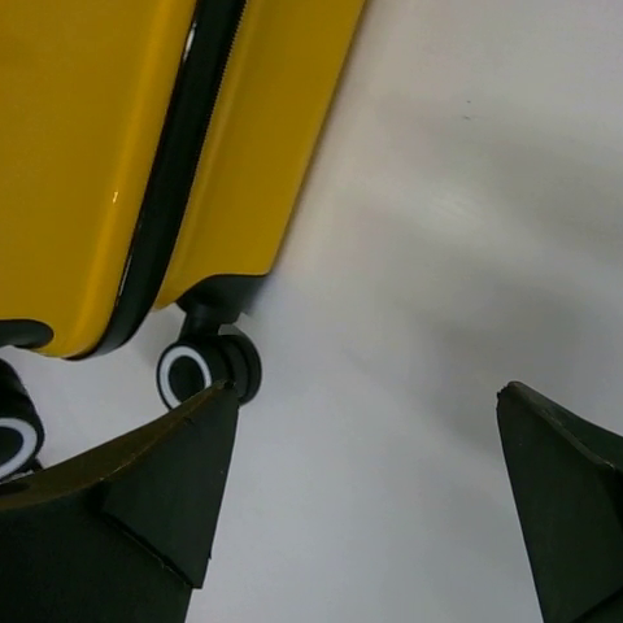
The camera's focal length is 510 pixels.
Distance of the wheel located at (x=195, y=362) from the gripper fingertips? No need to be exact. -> 215 millimeters
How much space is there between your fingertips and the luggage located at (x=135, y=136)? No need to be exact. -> 160 millimeters
